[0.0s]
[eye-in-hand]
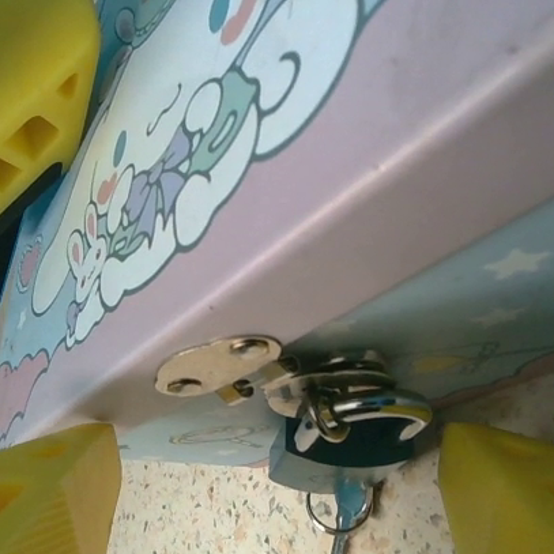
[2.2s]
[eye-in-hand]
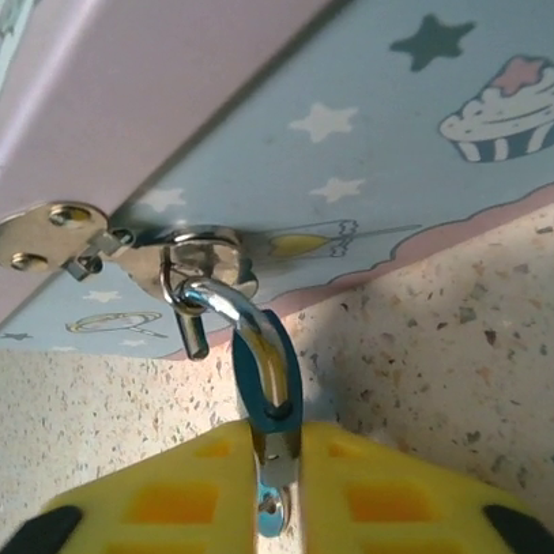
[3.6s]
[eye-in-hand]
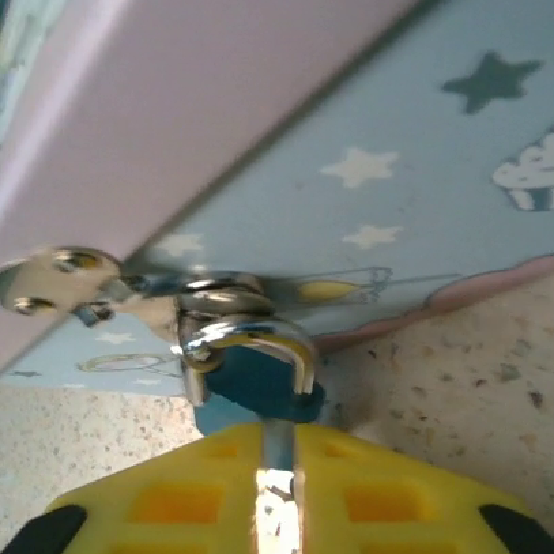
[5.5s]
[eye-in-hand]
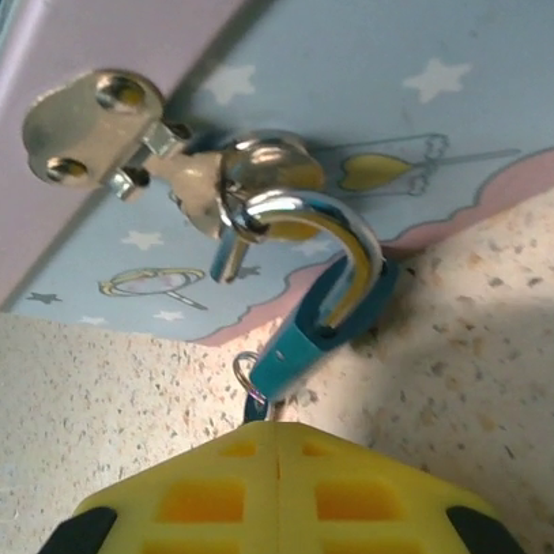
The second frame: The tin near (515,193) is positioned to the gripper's right.
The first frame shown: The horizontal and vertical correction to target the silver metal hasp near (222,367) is 8mm left and 25mm up.
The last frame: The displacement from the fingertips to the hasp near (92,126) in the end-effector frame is 21mm left, 59mm up and 9mm back.
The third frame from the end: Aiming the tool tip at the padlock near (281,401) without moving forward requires 0mm right and 13mm up.
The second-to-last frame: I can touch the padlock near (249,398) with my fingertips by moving 5mm left, 8mm up and 5mm forward.
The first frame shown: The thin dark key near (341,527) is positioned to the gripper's right.
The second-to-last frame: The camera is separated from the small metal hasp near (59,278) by 64mm.
